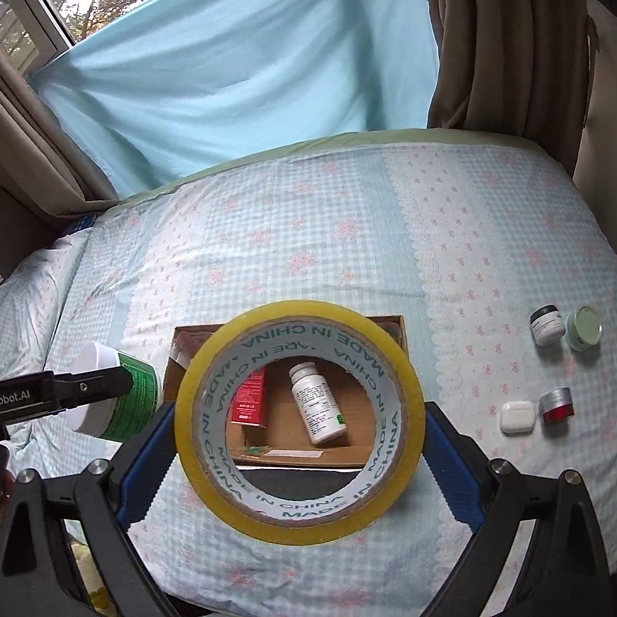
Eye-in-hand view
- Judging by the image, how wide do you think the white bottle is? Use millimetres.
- About 48 millimeters.
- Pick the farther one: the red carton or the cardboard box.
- The red carton.
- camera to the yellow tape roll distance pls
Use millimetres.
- About 94 millimeters.
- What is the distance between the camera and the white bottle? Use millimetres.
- About 359 millimeters.
